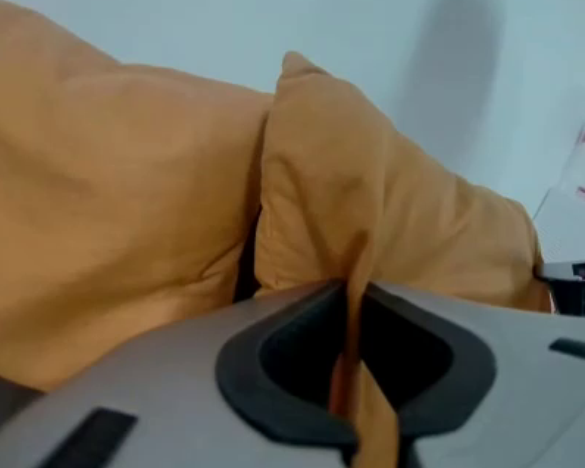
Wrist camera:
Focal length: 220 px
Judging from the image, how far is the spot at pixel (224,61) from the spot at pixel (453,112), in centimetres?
42.9 cm.
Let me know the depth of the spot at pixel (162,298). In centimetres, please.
18.4 cm.
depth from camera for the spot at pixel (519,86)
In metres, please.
0.276 m.
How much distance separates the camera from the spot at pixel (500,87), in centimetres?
28.1 cm.
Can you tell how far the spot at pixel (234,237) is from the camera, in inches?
7.6 in.
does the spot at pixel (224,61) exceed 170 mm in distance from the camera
Yes.
